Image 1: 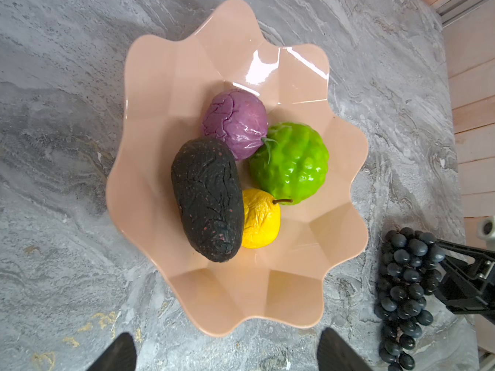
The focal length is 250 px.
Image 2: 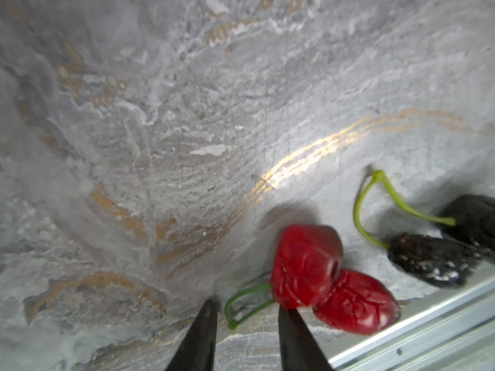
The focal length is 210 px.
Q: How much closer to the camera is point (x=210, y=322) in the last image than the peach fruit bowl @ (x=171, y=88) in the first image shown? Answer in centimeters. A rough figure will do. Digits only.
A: 12
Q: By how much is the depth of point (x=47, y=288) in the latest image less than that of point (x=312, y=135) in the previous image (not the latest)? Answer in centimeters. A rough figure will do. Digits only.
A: 14
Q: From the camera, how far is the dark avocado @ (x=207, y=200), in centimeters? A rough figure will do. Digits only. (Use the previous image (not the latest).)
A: 17
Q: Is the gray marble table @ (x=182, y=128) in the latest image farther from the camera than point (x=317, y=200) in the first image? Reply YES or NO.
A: NO
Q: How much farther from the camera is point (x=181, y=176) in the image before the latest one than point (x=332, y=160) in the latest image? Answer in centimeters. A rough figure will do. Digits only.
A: 10
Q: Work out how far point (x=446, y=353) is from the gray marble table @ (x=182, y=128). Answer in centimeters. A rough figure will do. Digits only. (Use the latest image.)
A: 23
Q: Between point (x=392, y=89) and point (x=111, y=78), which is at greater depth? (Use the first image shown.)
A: point (x=392, y=89)
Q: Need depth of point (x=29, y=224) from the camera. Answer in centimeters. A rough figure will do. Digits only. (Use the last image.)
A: 7
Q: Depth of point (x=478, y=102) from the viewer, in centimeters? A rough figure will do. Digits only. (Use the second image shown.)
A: 8
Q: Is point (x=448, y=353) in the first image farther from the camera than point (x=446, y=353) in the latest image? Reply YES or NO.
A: YES
